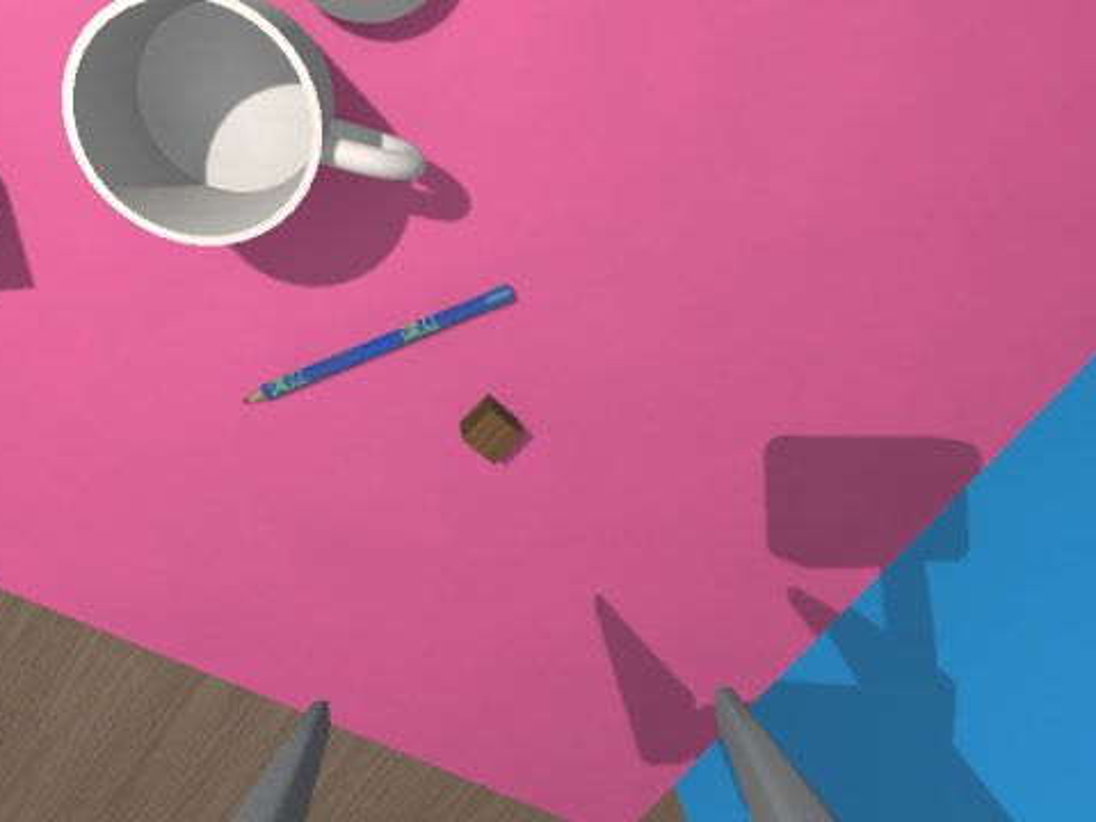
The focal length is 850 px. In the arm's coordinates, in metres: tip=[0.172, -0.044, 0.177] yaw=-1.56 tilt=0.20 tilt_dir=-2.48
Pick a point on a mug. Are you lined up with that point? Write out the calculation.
Mug: at (211, 117)
Going straight down, the gripper lands at: (439, 298)
Error right in the image ≈ -0.086 m
Error up in the image ≈ 0.082 m
Image right, in the arm's axes = (cos(yaw), sin(yaw)) = (cos(-1.56), sin(-1.56)) = (0.011, -1.000)
Image up, in the arm's axes = (-sin(yaw), cos(yaw)) = (1.000, 0.011)
Move = error right × image right + error up × image up = -0.086 × (0.011, -1.000) + 0.082 × (1.000, 0.011) = (0.081, 0.087) m
Target = tip + move = (0.172, -0.044) + (0.081, 0.087) = (0.253, 0.043) m
Length of the move = √(0.081² + 0.087²) = 0.119 m
Lined up (within 0.02 m)? 0.119 ≥ 0.02, so no
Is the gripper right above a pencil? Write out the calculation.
Pencil: at (384, 343)
Going straight down, the gripper lands at: (439, 298)
Error right in the image ≈ -0.027 m
Error up in the image ≈ -0.017 m
Image right, in the arm's axes = (cos(yaw), sin(yaw)) = (cos(-1.56), sin(-1.56)) = (0.011, -1.000)
Image up, in the arm's axes = (-sin(yaw), cos(yaw)) = (1.000, 0.011)
Move = error right × image right + error up × image up = -0.027 × (0.011, -1.000) + (-0.017) × (1.000, 0.011) = (-0.017, 0.027) m
Target = tip + move = (0.172, -0.044) + (-0.017, 0.027) = (0.155, -0.017) m
Length of the move = √((-0.017)² + 0.027²) = 0.032 m
Lined up (within 0.02 m)? 0.032 ≥ 0.02, so no
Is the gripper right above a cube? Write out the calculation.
Cube: at (492, 430)
Going straight down, the gripper lands at: (439, 298)
Error right in the image ≈ 0.018 m
Error up in the image ≈ -0.058 m
Image right, in the arm's axes = (cos(yaw), sin(yaw)) = (cos(-1.56), sin(-1.56)) = (0.011, -1.000)
Image up, in the arm's axes = (-sin(yaw), cos(yaw)) = (1.000, 0.011)
Move = error right × image right + error up × image up = 0.018 × (0.011, -1.000) + (-0.058) × (1.000, 0.011) = (-0.058, -0.019) m
Target = tip + move = (0.172, -0.044) + (-0.058, -0.019) = (0.114, -0.063) m
Length of the move = √((-0.058)² + (-0.019)²) = 0.061 m
Lined up (within 0.02 m)? 0.061 ≥ 0.02, so no
